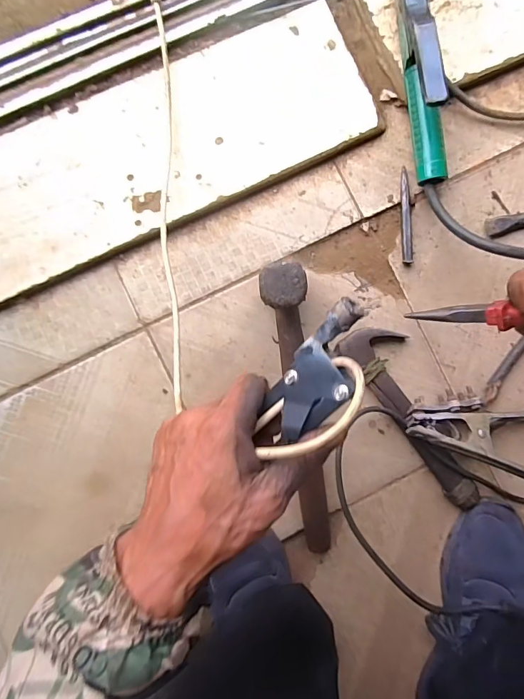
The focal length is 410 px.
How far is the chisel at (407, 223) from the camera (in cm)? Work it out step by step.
Opposite edges: (405, 168), (407, 266)
Actual size ≈ 12.3 cm
Size in the image = sqrt((407 - 405)^2 + (266 - 168)^2) = 98 px
Distance = focal length * actual size / size in the image = 410 * 12.3 / 98 = 51.5 cm
